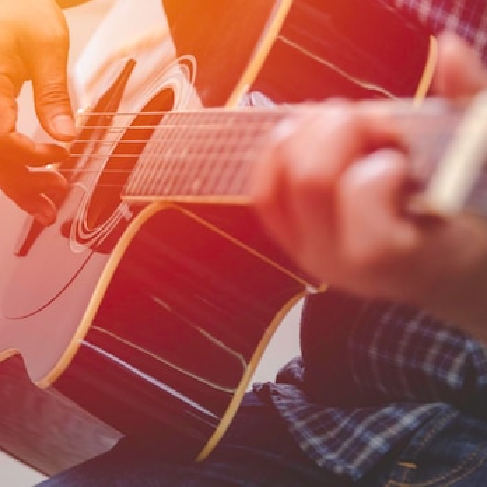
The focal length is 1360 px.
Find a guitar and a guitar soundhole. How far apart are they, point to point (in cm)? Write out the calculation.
Guitar: at (161, 219), depth ≈ 82.5 cm
Guitar soundhole: at (126, 158), depth ≈ 89.1 cm
Difference in the image plane ≈ 4.4 cm
Depth difference = 89.1 - 82.5 = 6.6 cm
Distance = sqrt(difference in the image plane^2 + depth difference^2) = sqrt(4.4^2 + 6.6^2) = 7.9 cm
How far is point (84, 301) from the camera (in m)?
0.85
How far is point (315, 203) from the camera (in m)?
0.62
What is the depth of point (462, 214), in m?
0.59
